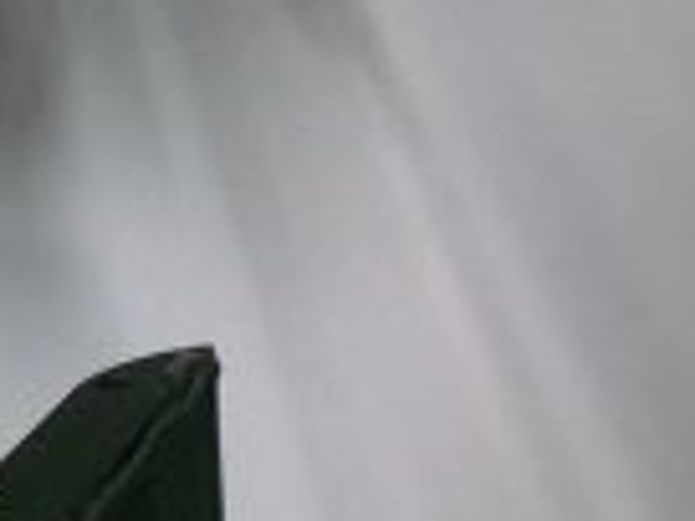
From the camera, how far is the spot at column 687, row 406, in mm? Format: JSON
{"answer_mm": 229}
From the camera, how far is the spot at column 114, row 400, in mm? Format: JSON
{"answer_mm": 90}
From the camera, how far is the spot at column 58, row 487, in mm? Format: JSON
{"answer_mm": 76}
From the camera, how far is the spot at column 380, row 150, in mm? Format: JSON
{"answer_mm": 281}
